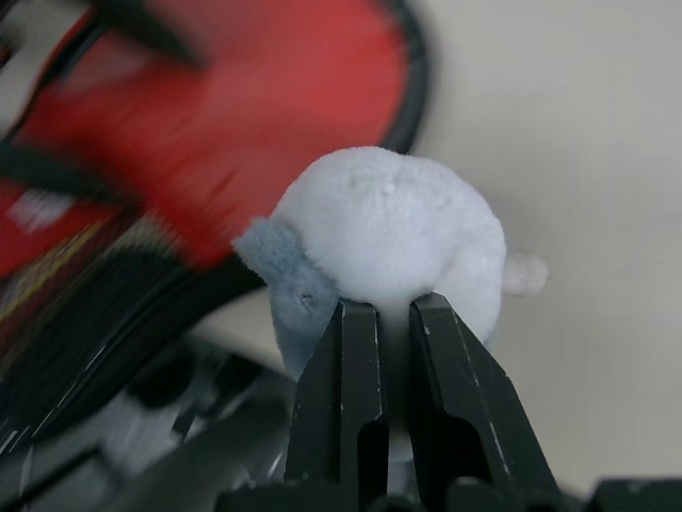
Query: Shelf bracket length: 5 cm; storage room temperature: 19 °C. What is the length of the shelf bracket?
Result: 5 cm
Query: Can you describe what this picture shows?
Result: A black two-fingered gripper holds a white and blue-grey plush toy above a pale surface, with a blurry red item with black edging nearby.
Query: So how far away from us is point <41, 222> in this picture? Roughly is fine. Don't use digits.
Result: Eighteen centimetres
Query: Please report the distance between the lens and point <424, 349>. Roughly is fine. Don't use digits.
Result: Seven centimetres
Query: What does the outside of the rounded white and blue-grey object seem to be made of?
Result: Soft plush fabric
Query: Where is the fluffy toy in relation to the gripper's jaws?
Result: The fluffy toy is between the tips of the gripper's jaws.
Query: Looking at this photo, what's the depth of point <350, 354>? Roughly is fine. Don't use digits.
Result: Seven centimetres
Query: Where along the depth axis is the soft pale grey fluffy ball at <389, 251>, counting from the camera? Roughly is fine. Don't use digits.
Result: Nine centimetres
